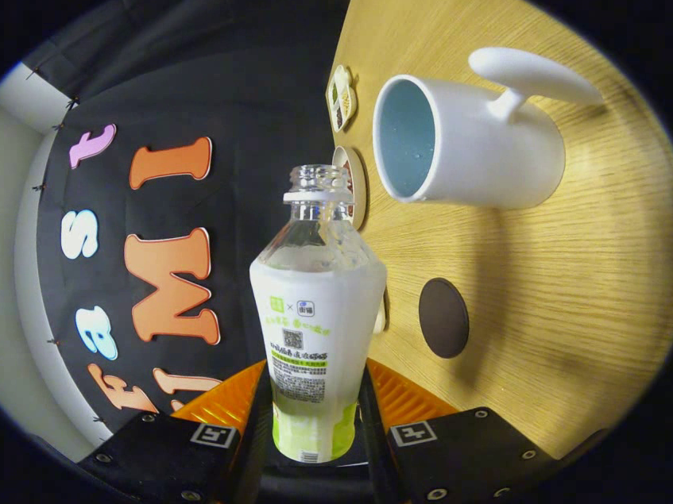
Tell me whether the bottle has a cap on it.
The bottle is uncapped, with its threaded neck exposed.
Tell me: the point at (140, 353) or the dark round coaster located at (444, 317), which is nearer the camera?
dark round coaster located at (444, 317)
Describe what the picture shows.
A gripper with orange fingers holds a plastic bottle with a white and green label near a white mug and a dark round coaster on a wooden table, with colourful letters on a black backdrop.
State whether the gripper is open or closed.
Closed around a bottle.
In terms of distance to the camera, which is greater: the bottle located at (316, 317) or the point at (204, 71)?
point at (204, 71)
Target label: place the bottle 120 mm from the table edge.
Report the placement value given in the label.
The label gives a value of 120 mm.
